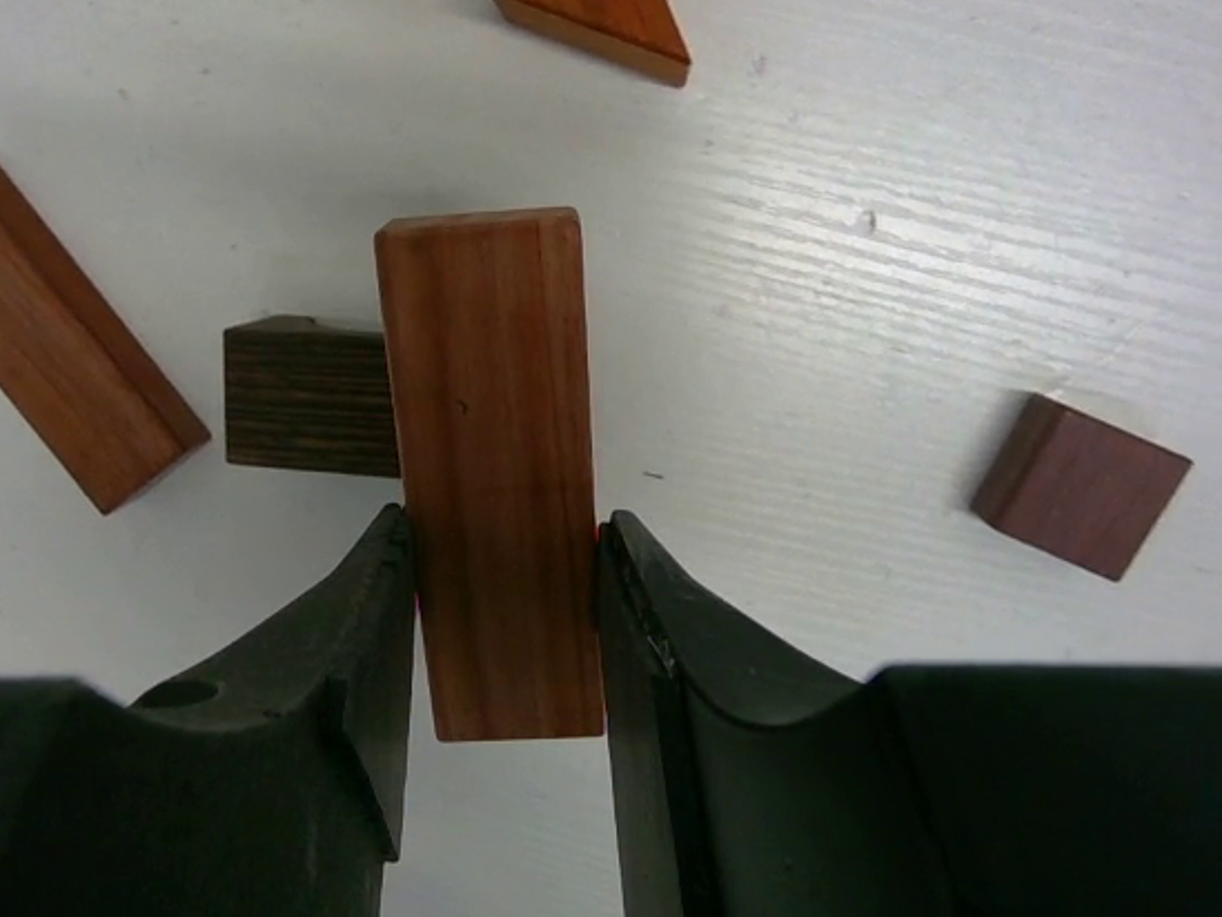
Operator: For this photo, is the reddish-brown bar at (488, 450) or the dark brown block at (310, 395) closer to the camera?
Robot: Of the two, the reddish-brown bar at (488, 450) and the dark brown block at (310, 395), the one nearest the camera is the reddish-brown bar.
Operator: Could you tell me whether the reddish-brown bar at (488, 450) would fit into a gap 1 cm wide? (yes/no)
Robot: No
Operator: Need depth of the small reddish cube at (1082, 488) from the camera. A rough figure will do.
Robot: The small reddish cube at (1082, 488) sits 0.18 m from the camera.
